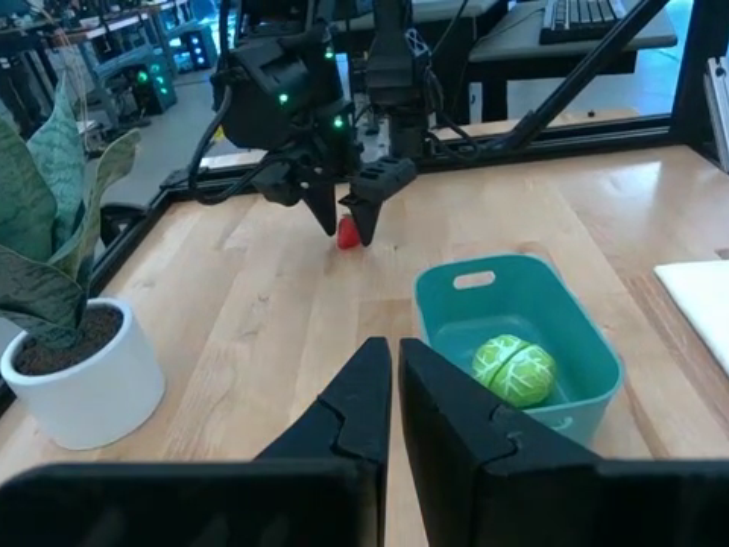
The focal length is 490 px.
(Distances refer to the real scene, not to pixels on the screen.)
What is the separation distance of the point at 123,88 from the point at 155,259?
4.634 metres

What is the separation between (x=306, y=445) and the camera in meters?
0.061

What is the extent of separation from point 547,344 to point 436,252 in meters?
0.176

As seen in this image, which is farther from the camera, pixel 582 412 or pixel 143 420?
pixel 143 420

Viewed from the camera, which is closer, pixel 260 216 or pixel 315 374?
pixel 315 374

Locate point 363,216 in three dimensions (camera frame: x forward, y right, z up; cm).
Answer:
(49.8, -0.1, 5.7)

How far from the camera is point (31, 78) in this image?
3.563 metres

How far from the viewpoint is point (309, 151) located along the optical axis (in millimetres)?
443

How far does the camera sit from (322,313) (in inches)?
18.19

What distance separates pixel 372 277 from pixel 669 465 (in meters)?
0.464

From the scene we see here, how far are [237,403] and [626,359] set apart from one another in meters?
0.296

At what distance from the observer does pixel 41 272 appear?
294 millimetres

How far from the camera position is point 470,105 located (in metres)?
1.033

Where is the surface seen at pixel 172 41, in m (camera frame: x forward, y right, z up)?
(5.193, -2.057, 2.473)

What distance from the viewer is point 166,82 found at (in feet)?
15.357

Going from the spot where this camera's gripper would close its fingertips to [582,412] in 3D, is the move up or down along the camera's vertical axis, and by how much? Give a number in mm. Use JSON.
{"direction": "down", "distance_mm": 56}

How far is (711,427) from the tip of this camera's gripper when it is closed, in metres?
0.299

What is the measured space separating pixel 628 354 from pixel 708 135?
0.424 meters

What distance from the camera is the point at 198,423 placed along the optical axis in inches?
14.55

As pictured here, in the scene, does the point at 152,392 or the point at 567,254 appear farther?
the point at 567,254

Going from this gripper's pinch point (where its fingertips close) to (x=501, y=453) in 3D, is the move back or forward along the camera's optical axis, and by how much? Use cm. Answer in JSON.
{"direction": "back", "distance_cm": 5.0}

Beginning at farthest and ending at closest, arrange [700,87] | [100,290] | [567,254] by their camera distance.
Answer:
[700,87] > [100,290] > [567,254]

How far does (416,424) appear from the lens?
3.48 inches

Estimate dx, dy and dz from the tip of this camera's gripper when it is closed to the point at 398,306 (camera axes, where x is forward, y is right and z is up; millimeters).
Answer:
(346, 24, -10)

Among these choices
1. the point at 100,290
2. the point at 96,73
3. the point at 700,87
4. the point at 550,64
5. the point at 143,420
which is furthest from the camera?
the point at 96,73

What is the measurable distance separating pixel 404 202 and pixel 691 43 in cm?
39.6

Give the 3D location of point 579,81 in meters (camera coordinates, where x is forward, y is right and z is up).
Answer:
(0.626, 0.270, 0.242)
